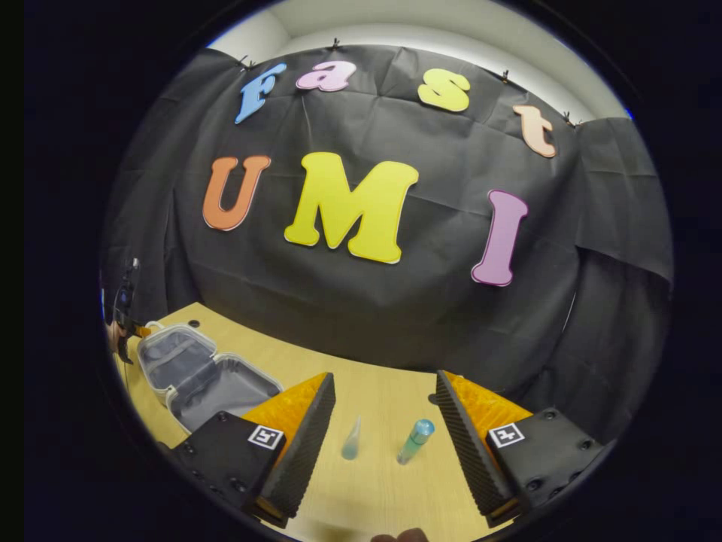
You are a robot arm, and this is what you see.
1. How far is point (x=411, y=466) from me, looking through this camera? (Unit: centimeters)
approx. 35.0 centimeters
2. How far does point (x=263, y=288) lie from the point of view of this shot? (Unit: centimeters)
approx. 80.9 centimeters
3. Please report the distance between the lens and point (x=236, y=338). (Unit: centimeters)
approx. 76.9 centimeters
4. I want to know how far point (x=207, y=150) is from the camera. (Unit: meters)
approx. 0.776 meters
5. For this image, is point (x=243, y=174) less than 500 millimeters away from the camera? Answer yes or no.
no
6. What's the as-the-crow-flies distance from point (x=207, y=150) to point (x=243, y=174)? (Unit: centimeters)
approx. 29.7 centimeters
